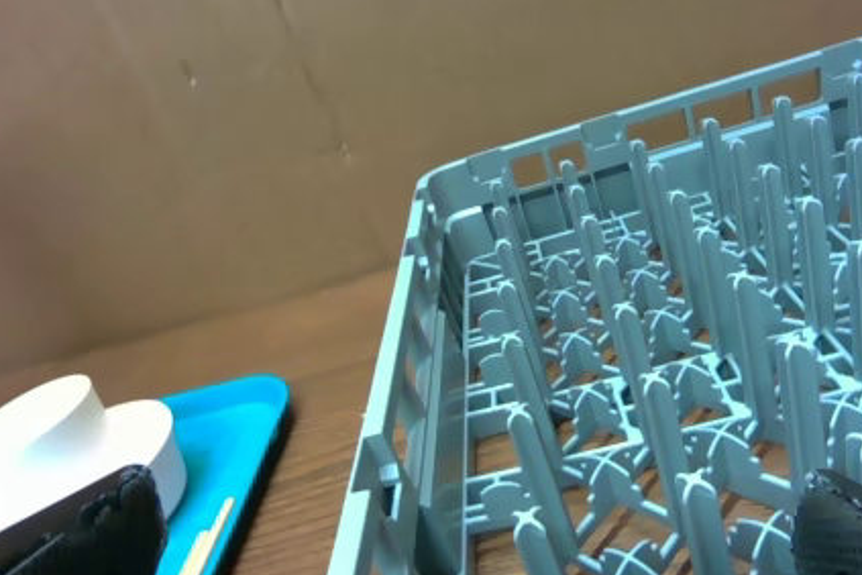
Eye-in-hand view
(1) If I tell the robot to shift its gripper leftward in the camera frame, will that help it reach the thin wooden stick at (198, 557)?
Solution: yes
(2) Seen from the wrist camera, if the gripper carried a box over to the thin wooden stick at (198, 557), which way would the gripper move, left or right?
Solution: left
